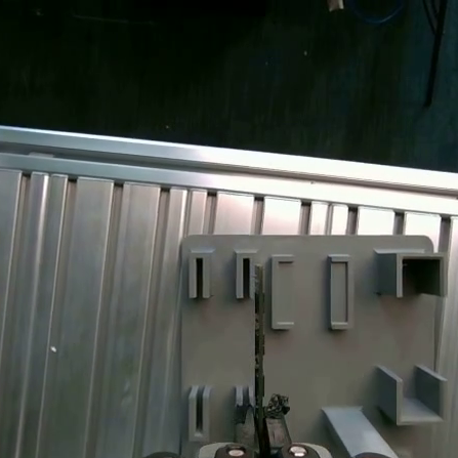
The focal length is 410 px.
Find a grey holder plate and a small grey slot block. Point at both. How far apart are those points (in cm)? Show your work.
Grey holder plate: pixel (349, 337), depth ≈ 33.1 cm
Small grey slot block: pixel (422, 409), depth ≈ 30.5 cm
Gap across the image ≈ 6.9 cm
Depth gap = 33.1 - 30.5 = 2.6 cm
Total distance = √(gap across the image² + depth gap²) = √(6.9² + 2.6²) = 7.4 cm
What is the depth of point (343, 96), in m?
1.140
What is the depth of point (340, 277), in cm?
32.3
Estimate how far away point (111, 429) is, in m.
0.337
